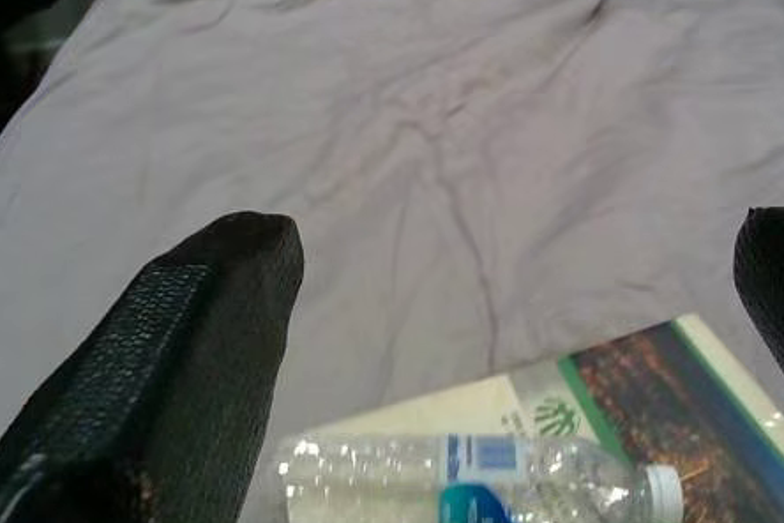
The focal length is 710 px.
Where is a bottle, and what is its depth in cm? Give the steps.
Position in the image: (364, 500)
Endpoints: (277, 503), (681, 493)
Apparent size = √((681 − 277)² + (503 − 493)²) = 404 px
Real size ≈ 20.6 cm
Distance = focal length × real size ÷ apparent size = 710 × 20.6 ÷ 404 = 36.2 cm
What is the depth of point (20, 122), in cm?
69.2
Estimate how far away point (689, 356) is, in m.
0.448
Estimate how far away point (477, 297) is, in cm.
48.9
